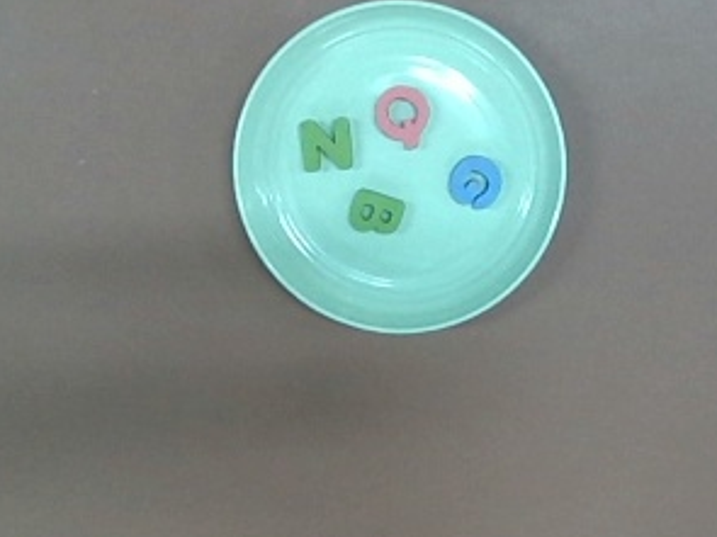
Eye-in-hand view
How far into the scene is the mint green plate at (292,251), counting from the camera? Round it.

59 centimetres.

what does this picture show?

it shows a few colorful toy letters lying on a light green plate.

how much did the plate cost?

i can't tell the price of the plate from a photo.

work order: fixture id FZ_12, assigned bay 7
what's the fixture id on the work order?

the fixture id is FZ_12.

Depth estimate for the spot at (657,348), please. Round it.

59 centimetres.

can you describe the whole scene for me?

a round mint green plate sits on a plain grayish-brown surface, seen from above. there are four colorful letter pieces on it: two green, one pink and one blue. the rest of the surface looks empty.

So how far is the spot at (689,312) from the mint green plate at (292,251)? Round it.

25 centimetres.

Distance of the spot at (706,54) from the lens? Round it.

55 centimetres.

